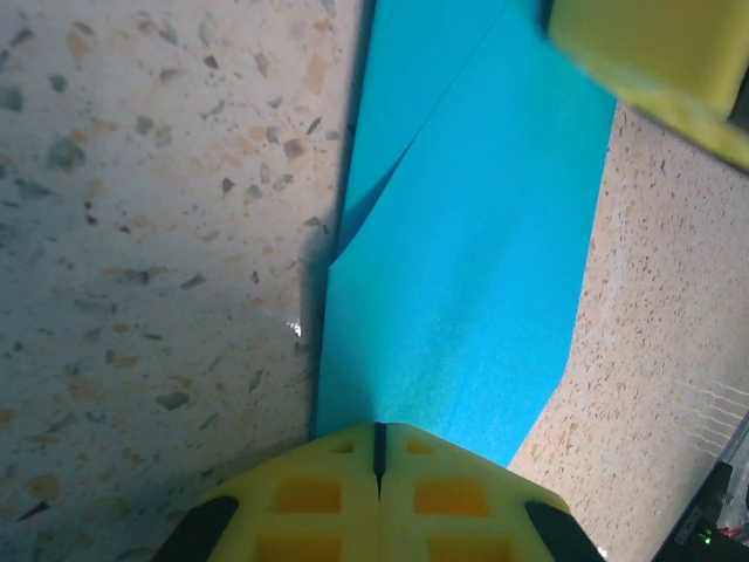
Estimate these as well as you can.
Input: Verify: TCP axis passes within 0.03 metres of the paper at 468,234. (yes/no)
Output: No.
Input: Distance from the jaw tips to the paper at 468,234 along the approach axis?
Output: Around 2.3 centimetres.
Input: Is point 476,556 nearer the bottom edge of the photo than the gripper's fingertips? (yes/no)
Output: Yes.
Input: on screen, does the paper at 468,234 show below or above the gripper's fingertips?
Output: Above.
